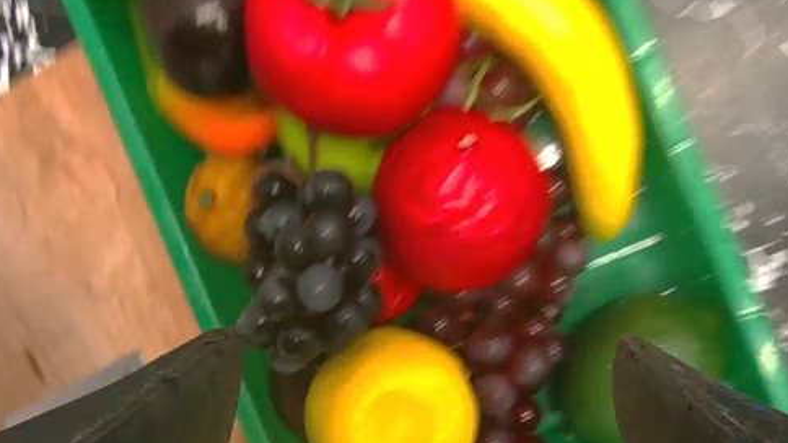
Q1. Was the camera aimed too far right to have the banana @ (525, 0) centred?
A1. No.

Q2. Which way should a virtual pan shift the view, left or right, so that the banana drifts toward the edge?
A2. Left.

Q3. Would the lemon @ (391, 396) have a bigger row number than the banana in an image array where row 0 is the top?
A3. Yes.

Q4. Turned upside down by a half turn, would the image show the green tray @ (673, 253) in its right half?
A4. No.

